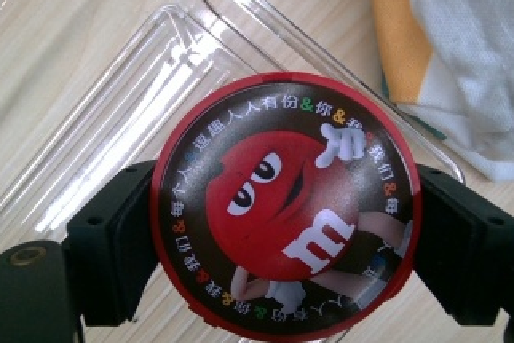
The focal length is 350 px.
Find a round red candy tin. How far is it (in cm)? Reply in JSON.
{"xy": [286, 200], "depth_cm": 8.1}
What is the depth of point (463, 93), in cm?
12.1
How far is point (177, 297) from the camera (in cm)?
18.7
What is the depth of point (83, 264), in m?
0.069
